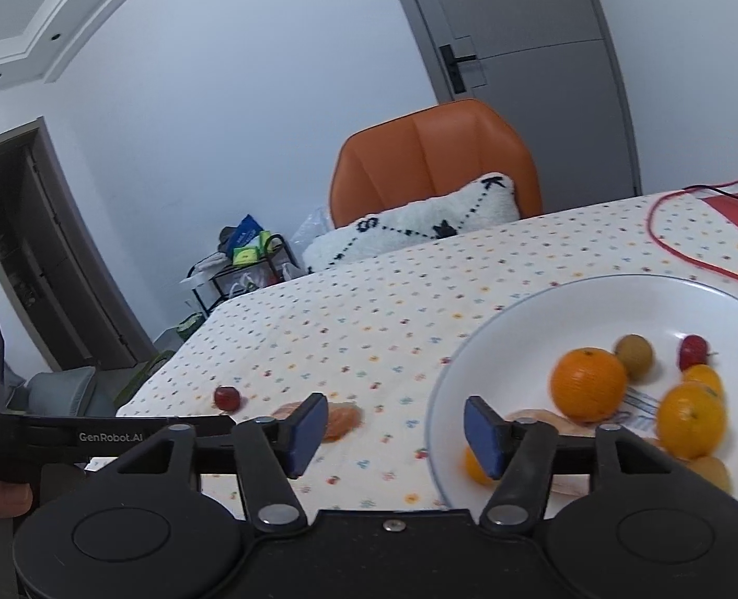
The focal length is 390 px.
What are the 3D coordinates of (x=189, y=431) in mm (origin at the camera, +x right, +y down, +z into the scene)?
(-44, 31, 83)

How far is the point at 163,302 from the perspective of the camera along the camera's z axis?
263.3 cm

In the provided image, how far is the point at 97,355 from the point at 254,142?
2435 mm

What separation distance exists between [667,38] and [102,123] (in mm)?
3039

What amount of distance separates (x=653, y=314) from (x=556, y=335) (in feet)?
0.23

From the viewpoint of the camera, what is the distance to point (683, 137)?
3.142 feet

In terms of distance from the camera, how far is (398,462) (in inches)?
8.81

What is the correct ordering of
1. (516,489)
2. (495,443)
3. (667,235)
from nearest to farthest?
(516,489), (495,443), (667,235)

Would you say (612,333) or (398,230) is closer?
(612,333)

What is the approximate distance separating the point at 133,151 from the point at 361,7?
1636 mm

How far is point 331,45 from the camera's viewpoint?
5.156 feet

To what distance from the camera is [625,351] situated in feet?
0.61

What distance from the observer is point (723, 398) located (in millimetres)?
134

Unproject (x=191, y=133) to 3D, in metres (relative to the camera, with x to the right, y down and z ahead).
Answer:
(-1.028, -0.951, 1.929)

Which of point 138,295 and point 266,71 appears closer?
point 266,71

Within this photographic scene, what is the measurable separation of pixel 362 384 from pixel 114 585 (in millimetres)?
277

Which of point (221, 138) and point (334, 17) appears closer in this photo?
point (334, 17)

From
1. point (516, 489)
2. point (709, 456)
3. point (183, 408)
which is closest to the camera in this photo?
point (516, 489)

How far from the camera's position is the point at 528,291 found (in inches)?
13.03

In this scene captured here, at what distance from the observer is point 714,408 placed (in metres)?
0.12

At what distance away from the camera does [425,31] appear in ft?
4.76

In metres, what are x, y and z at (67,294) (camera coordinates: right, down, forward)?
(-2.554, -0.058, 2.566)

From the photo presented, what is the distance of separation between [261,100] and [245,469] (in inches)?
81.84
